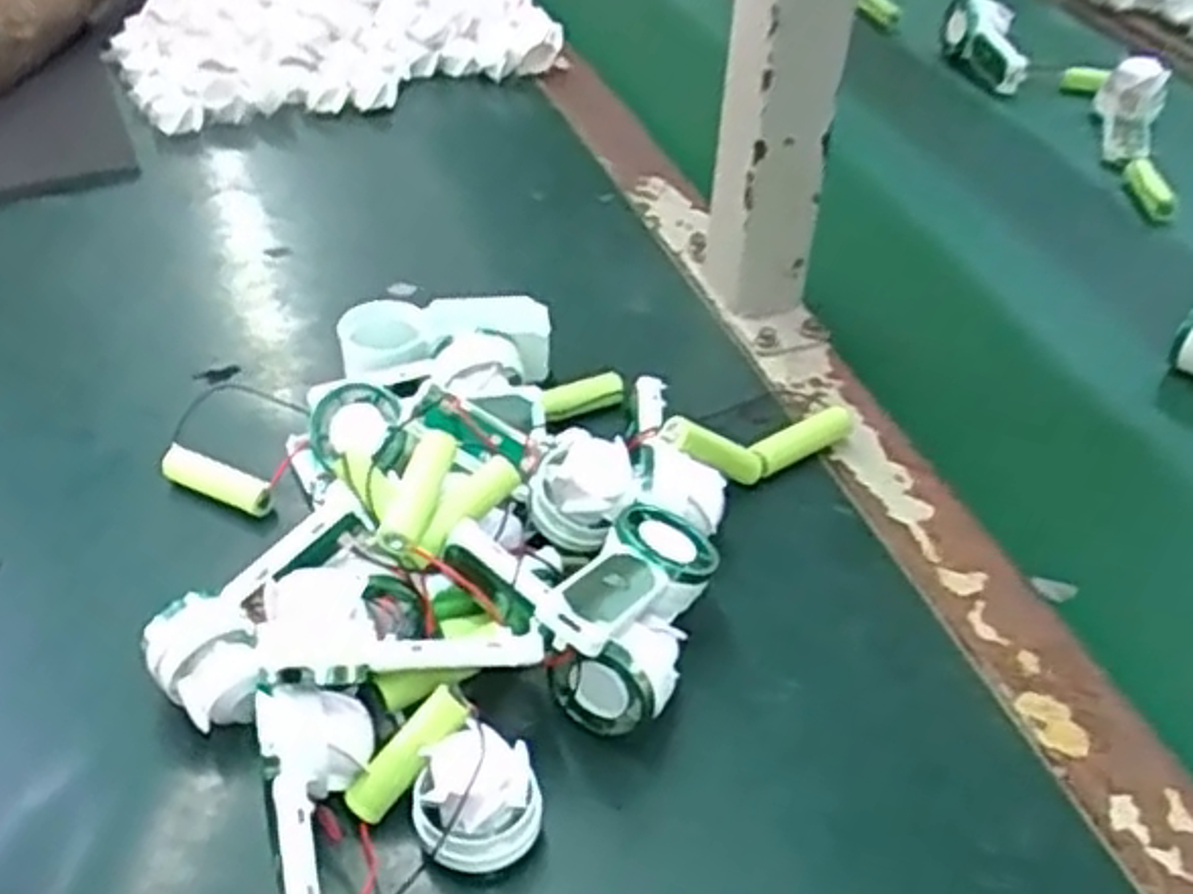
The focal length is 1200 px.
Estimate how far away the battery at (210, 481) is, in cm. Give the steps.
Edge pixels: (162, 457), (273, 504)
True size ~ 5.0 cm
Size in the image = sqrt((273 - 162)**2 + (504 - 457)**2) = 121 px
Distance = focal length * true size / size in the image = 1200 * 5.0 / 121 = 49.6 cm
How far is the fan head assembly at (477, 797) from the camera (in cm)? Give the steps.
Edge pixels: (477, 720), (477, 878)
True size ~ 5.0 cm
Size in the image = 878 - 720 = 158 px
Distance = focal length * true size / size in the image = 1200 * 5.0 / 158 = 38.0 cm
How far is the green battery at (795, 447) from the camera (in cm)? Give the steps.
Edge pixels: (760, 459), (851, 416)
True size ~ 4.4 cm
Size in the image = sqrt((851 - 760)**2 + (459 - 416)**2) = 101 px
Distance = focal length * true size / size in the image = 1200 * 4.4 / 101 = 52.3 cm
